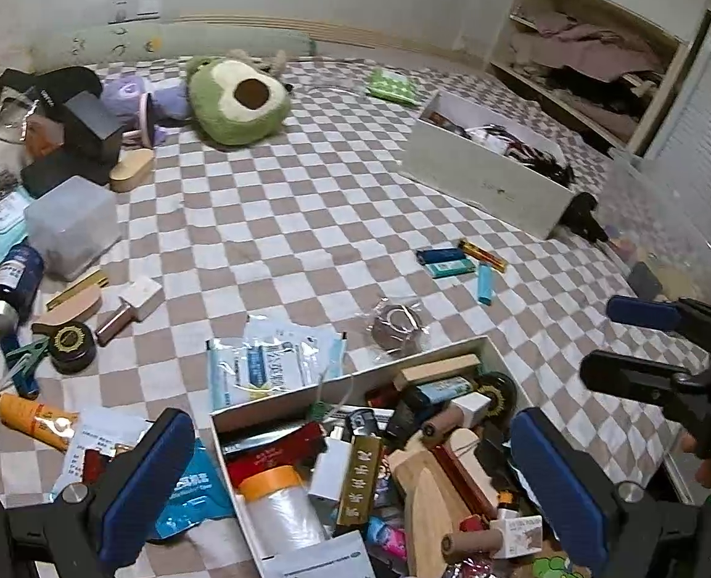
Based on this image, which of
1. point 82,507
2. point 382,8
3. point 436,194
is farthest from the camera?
point 382,8

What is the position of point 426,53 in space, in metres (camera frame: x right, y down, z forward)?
(0.302, -0.999, 1.362)

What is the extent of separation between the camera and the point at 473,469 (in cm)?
27.9

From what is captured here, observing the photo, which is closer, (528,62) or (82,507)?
(82,507)

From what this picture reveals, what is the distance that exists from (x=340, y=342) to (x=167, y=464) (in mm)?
285

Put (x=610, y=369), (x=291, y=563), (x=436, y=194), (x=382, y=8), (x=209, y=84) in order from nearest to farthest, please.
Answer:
(x=610, y=369) → (x=291, y=563) → (x=209, y=84) → (x=436, y=194) → (x=382, y=8)

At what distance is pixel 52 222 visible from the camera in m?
0.302

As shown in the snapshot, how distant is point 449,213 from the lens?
2.016ft

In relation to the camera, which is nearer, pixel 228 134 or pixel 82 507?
pixel 82 507

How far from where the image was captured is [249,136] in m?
0.583

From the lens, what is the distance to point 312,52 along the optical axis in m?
1.090

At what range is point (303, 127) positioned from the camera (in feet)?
2.288

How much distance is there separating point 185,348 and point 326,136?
513mm

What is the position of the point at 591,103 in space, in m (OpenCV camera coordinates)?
(0.987, -0.785, 1.220)

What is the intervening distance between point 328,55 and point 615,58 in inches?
42.35

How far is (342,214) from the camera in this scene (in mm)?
532

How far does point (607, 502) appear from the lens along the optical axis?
0.201 feet

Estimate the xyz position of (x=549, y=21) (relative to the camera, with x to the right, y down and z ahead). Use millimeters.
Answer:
(827, -1144, 1155)

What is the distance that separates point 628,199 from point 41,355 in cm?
95.7

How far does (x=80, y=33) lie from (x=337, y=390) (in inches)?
46.08

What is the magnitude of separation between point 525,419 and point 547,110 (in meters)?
1.663

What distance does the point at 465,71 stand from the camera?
1379mm

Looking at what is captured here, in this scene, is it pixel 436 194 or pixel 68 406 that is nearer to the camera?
pixel 68 406
